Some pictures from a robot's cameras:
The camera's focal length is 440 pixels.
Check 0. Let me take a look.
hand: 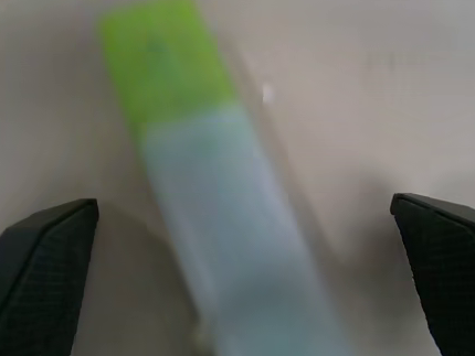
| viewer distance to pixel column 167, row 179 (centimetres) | 9.1 |
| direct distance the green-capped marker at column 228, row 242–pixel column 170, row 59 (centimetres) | 4.3 |
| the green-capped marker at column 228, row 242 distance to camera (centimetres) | 8.8 |
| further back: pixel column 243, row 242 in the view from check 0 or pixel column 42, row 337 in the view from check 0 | pixel column 243, row 242 in the view from check 0 |
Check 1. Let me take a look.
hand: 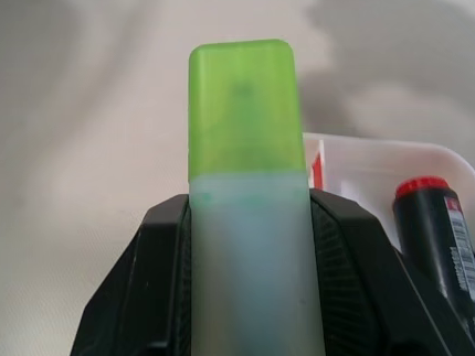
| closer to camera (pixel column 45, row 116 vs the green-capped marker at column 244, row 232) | green-capped marker at column 244, row 232 |
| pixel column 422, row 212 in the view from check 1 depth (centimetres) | 13.9 |
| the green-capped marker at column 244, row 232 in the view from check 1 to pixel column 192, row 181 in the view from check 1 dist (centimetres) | 1.6 |
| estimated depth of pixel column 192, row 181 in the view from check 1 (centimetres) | 9.2 |
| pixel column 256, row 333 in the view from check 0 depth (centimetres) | 8.3 |
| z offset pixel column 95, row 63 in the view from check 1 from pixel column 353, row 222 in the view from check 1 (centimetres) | 10.5 |
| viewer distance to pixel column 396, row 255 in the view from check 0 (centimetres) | 10.8 |
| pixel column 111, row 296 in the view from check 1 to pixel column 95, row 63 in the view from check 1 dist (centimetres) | 14.2 |
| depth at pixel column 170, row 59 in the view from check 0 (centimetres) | 9.8 |
